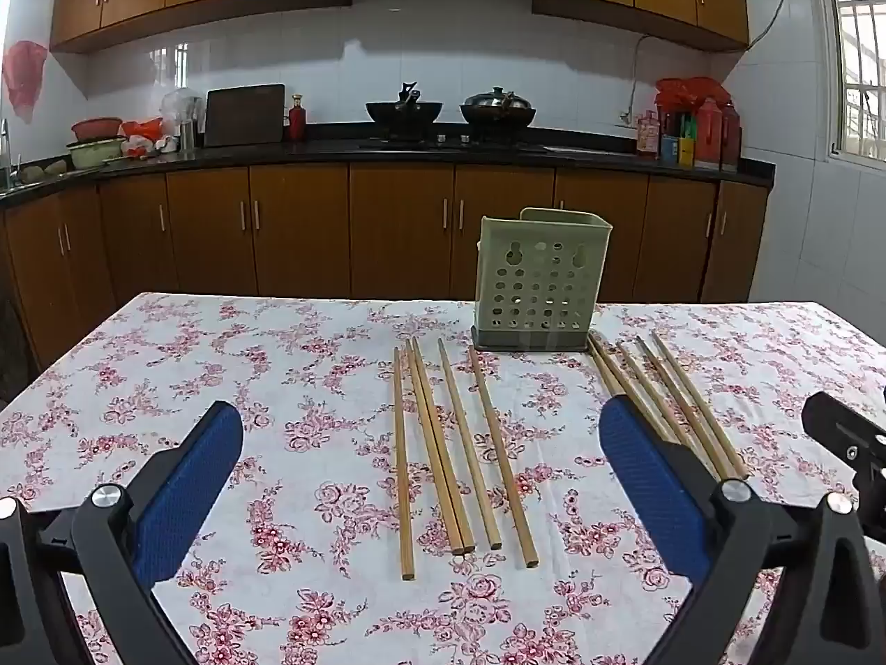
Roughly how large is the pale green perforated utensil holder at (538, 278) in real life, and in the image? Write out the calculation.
Physical size ≈ 15.7 cm
Opposite edges: (535, 351), (547, 207)
Size in pixels = √((547 − 535)² + (351 − 207)²) = 144 px
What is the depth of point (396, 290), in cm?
164.3
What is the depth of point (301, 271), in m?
1.60
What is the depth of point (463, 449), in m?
0.31
